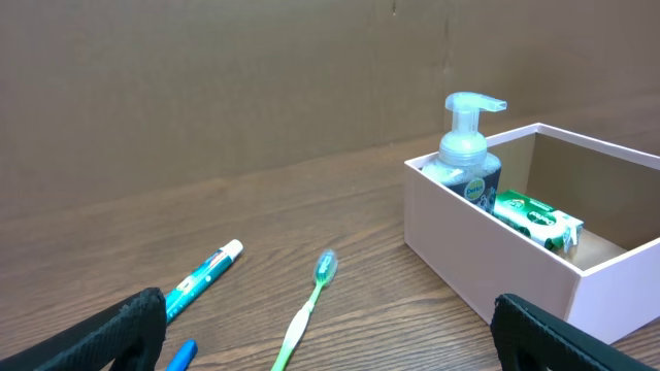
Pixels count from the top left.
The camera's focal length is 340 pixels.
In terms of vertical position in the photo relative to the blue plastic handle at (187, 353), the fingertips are further up.
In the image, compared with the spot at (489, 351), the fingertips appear higher.
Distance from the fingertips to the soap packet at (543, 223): 0.327 m.
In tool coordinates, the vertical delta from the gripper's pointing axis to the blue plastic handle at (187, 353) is 0.172 m down.
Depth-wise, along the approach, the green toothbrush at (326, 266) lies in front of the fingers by 0.200 m.
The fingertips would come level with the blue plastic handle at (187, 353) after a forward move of 0.114 m.
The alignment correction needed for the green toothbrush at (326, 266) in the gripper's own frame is 0.005 m left and 0.151 m down.
